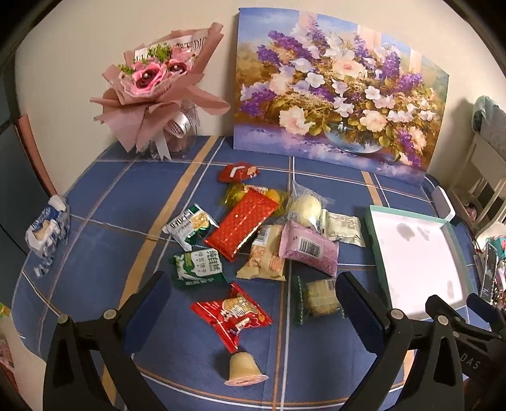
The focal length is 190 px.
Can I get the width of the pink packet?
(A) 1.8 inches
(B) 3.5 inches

A

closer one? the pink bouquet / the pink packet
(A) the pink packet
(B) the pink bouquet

A

